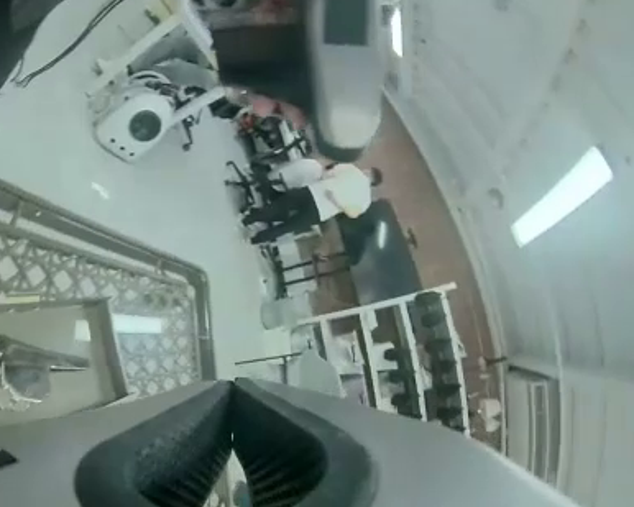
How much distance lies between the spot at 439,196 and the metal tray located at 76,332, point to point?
4.00 m
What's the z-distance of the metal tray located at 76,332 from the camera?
0.23 m
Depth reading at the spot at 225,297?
1.92 m
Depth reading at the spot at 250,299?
2.40 m
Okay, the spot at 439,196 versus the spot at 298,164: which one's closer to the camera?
The spot at 298,164
